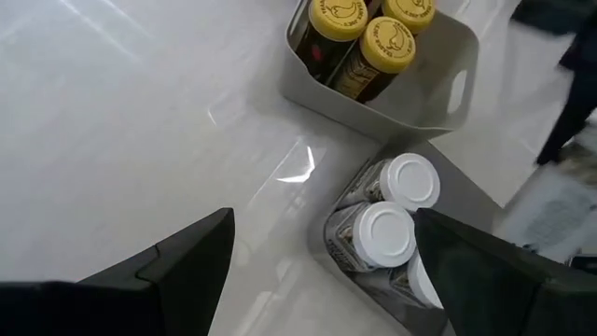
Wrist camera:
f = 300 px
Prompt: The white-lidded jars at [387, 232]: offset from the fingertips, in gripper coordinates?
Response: 4.9 cm to the right, 5.6 cm down and 8.5 cm forward

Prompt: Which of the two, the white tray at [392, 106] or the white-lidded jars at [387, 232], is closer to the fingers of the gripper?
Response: the white-lidded jars

